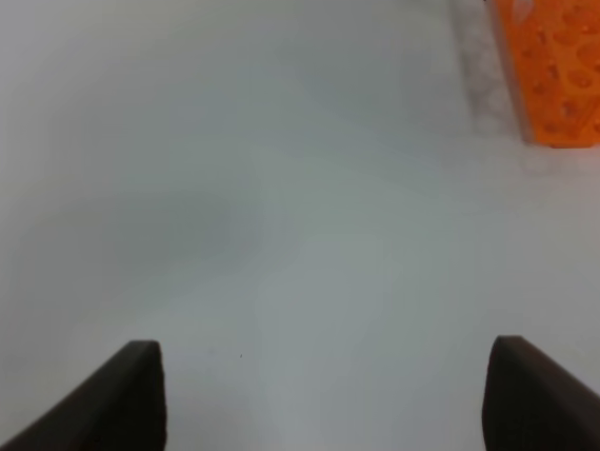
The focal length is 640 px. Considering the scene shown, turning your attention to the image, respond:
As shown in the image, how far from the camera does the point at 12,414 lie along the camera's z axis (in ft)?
1.066

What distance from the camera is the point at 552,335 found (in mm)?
365

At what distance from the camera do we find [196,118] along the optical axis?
43.1cm

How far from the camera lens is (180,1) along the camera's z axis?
0.488 m

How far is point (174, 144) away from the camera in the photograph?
1.373ft

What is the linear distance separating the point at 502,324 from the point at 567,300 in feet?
0.147

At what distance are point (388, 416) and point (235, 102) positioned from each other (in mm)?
231

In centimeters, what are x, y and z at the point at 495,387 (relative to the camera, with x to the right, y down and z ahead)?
(3.6, 3.0, 11.7)

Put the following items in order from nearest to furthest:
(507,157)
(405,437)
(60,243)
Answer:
(405,437) < (60,243) < (507,157)

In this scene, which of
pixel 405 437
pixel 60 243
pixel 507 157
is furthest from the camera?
pixel 507 157

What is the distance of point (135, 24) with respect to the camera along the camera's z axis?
47.3cm

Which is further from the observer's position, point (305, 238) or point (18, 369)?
point (305, 238)

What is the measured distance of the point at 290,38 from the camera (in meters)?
0.476

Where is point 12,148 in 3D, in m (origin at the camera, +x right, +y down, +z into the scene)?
(-0.181, -0.049, 0.409)

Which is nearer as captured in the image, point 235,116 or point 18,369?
point 18,369

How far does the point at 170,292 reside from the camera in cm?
36.4

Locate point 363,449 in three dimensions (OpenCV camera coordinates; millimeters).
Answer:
(32, 114, 326)

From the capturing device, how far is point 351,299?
0.369 meters

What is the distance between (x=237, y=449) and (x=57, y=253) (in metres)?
0.154

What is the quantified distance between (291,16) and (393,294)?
0.782 feet

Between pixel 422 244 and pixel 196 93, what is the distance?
0.187m

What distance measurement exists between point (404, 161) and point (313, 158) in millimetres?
61

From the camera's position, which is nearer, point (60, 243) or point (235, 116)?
point (60, 243)
